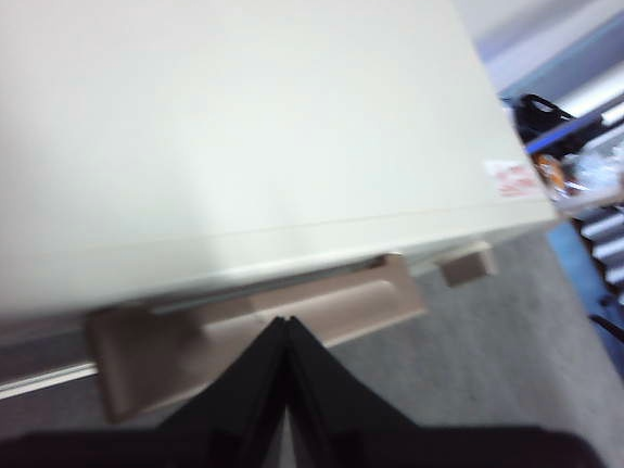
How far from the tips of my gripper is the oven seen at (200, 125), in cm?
7.7 centimetres
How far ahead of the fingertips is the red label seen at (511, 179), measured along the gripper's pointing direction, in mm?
163 millimetres
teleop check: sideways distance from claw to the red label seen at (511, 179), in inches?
Right 4.9 inches
